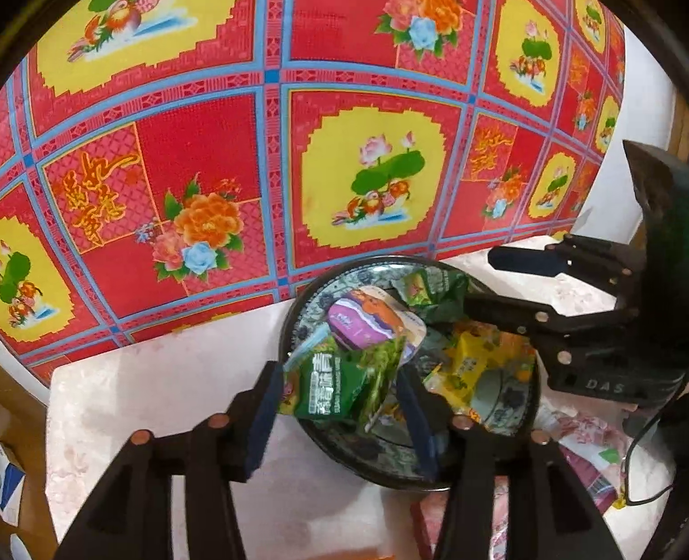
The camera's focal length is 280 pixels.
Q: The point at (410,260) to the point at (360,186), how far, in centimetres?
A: 7.7 cm
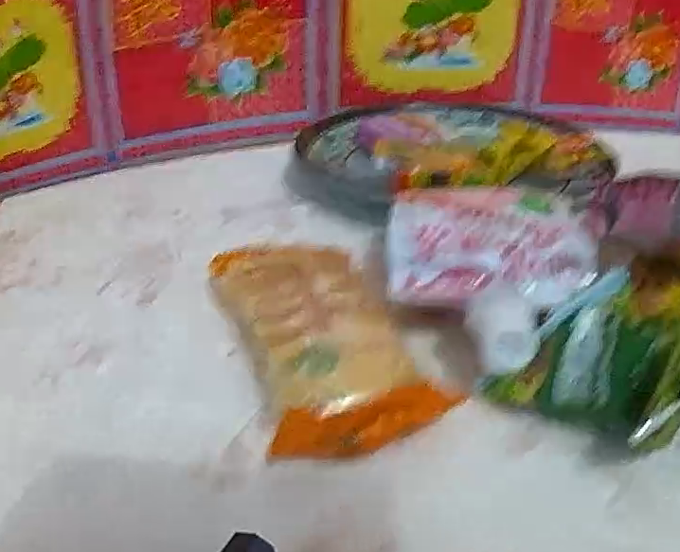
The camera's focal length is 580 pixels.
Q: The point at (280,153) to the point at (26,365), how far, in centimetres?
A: 20.7 cm
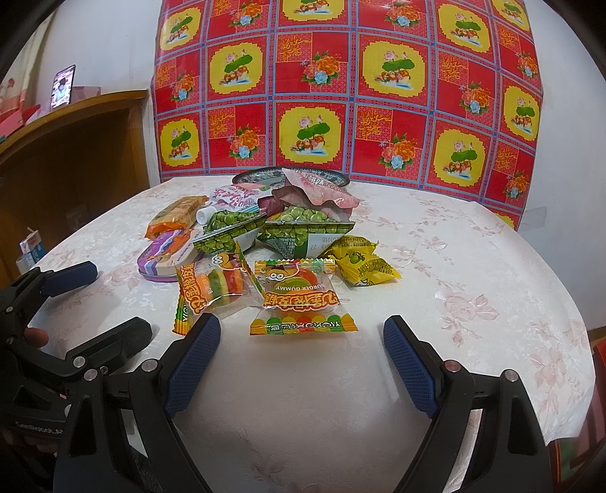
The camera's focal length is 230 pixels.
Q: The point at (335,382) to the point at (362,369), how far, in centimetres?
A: 1.5 cm
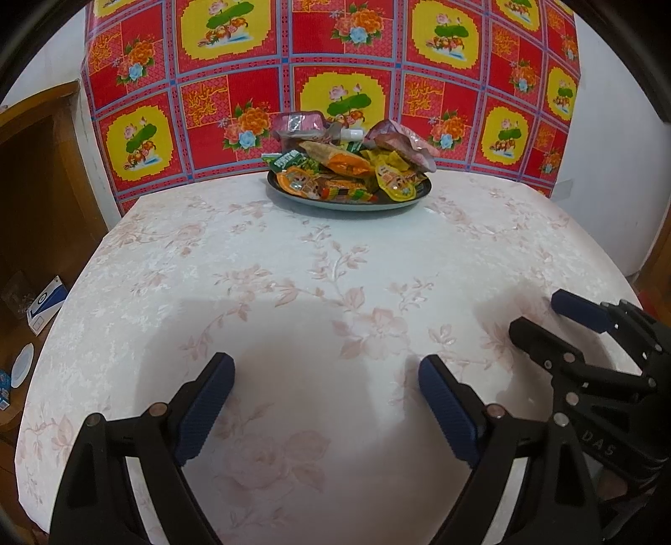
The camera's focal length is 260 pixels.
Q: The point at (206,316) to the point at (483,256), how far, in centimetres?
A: 21.1 cm
